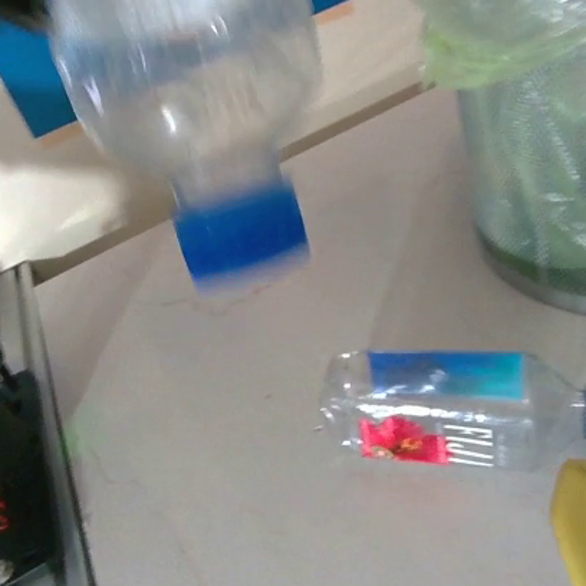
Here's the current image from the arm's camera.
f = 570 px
Euclidean distance to the held bottle located at (185, 84) from fingertips: 79 millimetres
